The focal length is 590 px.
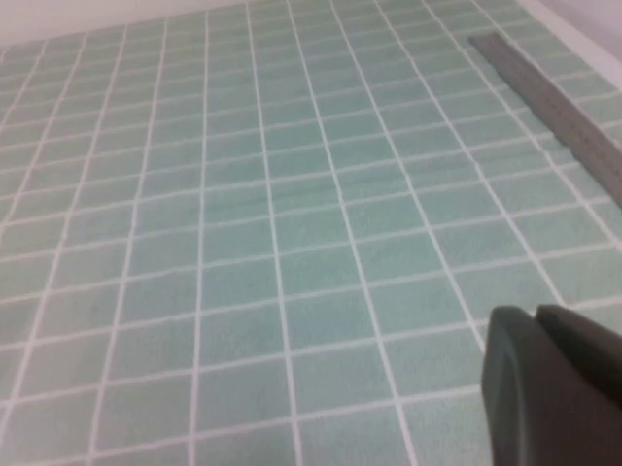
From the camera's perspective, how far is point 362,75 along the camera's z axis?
0.553 m

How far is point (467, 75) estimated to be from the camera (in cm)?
52.7

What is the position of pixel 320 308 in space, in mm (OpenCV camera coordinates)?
(6, 36, 334)

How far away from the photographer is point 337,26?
25.53 inches

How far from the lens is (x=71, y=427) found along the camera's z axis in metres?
0.292

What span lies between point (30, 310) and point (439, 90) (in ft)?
1.192

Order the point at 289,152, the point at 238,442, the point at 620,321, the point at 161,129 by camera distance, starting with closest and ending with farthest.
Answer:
the point at 238,442 → the point at 620,321 → the point at 289,152 → the point at 161,129

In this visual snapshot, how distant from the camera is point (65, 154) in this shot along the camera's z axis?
0.506 metres

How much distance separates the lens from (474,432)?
0.266 meters

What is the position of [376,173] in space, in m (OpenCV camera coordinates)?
(0.049, -0.053, 0.428)

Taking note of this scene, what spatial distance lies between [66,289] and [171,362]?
103 mm

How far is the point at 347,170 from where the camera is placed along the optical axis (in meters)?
0.436

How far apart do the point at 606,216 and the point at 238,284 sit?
23.0cm

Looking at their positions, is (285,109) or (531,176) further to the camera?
(285,109)

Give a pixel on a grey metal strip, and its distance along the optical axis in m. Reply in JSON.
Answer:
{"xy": [560, 102], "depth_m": 0.473}

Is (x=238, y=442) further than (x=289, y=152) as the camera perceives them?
No

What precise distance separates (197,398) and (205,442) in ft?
0.084

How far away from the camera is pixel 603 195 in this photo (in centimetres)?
38.1
